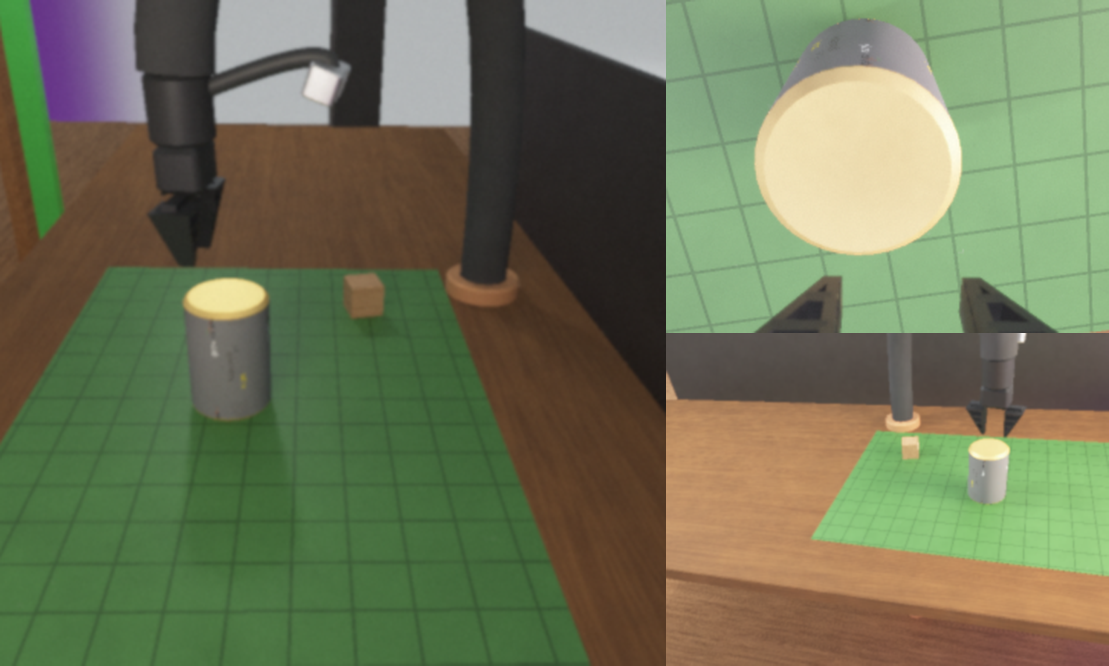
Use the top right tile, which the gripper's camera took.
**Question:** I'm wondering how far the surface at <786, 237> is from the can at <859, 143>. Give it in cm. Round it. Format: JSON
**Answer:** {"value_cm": 16}

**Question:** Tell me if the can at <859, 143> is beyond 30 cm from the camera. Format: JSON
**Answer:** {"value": false}

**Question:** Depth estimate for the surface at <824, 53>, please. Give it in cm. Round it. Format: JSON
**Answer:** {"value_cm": 20}

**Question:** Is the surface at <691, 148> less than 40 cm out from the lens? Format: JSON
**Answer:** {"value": true}

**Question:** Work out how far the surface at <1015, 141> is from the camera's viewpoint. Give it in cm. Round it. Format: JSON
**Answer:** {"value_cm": 30}

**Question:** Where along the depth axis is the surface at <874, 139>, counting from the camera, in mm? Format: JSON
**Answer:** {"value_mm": 182}

